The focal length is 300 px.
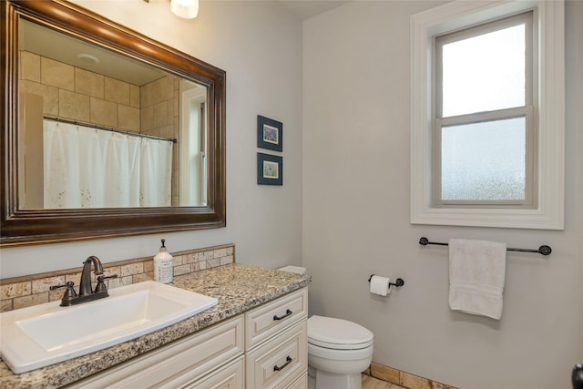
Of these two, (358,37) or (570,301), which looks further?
(358,37)

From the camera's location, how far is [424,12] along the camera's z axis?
1977mm

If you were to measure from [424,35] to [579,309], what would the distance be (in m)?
1.81

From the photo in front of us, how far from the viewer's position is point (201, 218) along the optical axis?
1.66 meters

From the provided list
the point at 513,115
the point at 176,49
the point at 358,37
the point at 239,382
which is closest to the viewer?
the point at 239,382

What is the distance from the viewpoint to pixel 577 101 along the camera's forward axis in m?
1.58

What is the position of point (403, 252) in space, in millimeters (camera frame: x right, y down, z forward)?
(771, 403, 2080)

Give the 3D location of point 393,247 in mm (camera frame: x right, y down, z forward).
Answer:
(719, 371, 2113)

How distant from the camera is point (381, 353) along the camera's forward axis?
216 centimetres

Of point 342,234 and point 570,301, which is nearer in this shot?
point 570,301

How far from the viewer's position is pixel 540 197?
1.65m

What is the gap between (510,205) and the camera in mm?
1816

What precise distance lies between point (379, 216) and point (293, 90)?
1206 mm

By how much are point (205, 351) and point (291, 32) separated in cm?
233

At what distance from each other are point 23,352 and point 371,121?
84.0 inches

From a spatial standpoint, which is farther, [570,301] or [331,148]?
[331,148]

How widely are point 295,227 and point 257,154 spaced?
728mm

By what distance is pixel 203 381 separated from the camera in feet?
3.24

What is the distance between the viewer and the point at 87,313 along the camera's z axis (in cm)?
105

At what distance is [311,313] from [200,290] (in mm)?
1476

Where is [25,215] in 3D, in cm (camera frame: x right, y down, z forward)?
(-93, 7, 105)

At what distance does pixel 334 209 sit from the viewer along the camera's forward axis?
2385 millimetres

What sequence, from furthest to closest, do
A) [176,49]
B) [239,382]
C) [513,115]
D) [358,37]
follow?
[358,37] → [513,115] → [176,49] → [239,382]
